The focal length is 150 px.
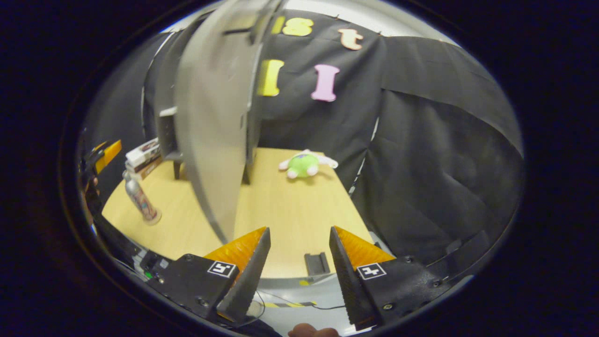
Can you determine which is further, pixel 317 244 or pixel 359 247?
pixel 317 244

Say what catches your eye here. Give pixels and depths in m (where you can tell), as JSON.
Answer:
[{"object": "bottle", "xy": [140, 201]}, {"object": "small dark block", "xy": [317, 263], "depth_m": 0.277}, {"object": "green plush toy", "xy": [304, 164], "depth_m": 0.533}, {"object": "door", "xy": [213, 131]}]

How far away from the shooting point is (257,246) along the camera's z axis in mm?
106

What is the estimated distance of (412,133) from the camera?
673 mm

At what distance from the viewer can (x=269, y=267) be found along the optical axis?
0.843ft

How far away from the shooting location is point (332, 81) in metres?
0.75

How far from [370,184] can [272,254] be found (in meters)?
0.93

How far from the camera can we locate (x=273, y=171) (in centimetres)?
60.2

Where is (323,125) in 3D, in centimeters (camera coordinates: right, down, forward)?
(14.1, -33.5, 89.7)

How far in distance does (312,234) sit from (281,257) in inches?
4.40

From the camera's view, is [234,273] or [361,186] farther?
[361,186]

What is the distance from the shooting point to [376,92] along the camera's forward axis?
2.626ft

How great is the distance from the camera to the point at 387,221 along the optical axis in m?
0.88

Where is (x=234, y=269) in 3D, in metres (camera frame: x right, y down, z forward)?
(-0.039, 0.066, 0.065)

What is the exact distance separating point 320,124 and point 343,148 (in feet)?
0.83

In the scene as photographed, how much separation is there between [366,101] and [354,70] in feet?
0.86

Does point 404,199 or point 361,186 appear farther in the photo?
point 361,186

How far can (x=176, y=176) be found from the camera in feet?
1.44
